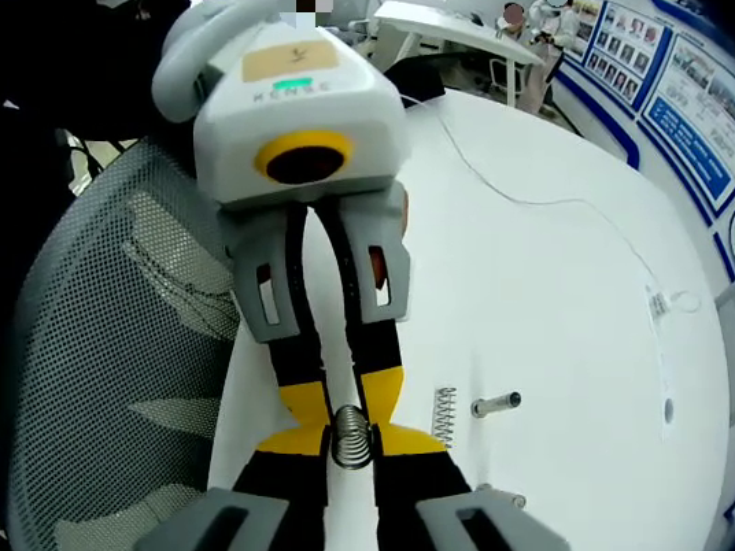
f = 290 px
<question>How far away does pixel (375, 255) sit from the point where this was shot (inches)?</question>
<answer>Approximately 5.1 inches.</answer>
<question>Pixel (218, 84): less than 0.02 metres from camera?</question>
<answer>Nope.</answer>
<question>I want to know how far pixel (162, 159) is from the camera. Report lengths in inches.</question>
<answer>Approximately 6.9 inches.</answer>
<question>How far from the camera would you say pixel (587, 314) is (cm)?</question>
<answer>Approximately 28.1 centimetres.</answer>
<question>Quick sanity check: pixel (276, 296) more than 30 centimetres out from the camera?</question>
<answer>Nope.</answer>
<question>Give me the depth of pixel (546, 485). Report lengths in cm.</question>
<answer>Approximately 18.0 centimetres.</answer>
